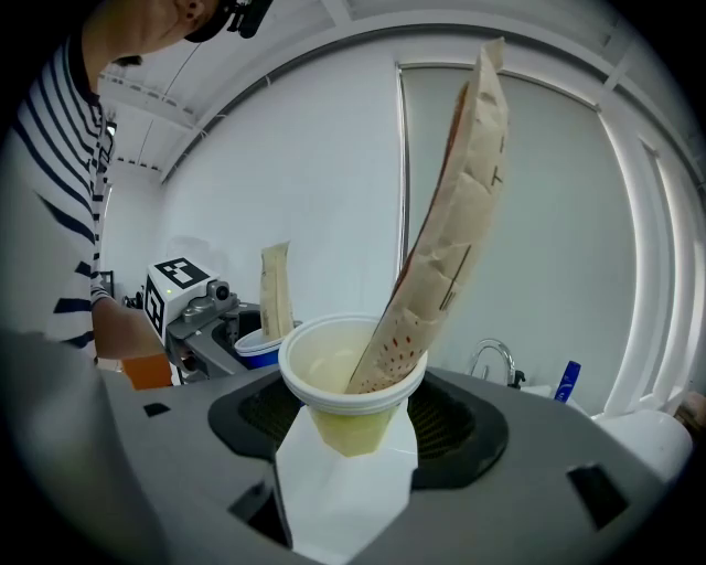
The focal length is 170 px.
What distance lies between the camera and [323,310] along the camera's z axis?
0.584 metres

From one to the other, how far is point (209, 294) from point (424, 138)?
92.3 cm

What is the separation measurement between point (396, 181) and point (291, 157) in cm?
50.0

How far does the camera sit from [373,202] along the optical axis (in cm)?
52.5

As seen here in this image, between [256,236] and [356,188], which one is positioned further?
[256,236]

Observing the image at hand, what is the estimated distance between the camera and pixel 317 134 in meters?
0.580

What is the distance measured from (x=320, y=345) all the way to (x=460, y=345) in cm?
67.8

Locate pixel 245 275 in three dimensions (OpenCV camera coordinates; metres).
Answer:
(-0.530, -0.031, 0.726)

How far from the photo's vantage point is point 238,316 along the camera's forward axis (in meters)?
0.176

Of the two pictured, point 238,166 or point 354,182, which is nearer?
point 354,182

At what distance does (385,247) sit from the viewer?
0.521 meters

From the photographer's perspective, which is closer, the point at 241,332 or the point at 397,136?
the point at 241,332

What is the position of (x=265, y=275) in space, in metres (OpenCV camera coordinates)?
(-0.108, -0.008, 0.188)

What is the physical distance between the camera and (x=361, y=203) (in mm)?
537

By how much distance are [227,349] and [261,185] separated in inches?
33.38

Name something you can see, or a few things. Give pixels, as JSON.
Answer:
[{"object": "yellow cup", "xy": [351, 430]}]

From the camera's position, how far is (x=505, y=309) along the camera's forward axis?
19.97 inches

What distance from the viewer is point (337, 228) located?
22.35 inches
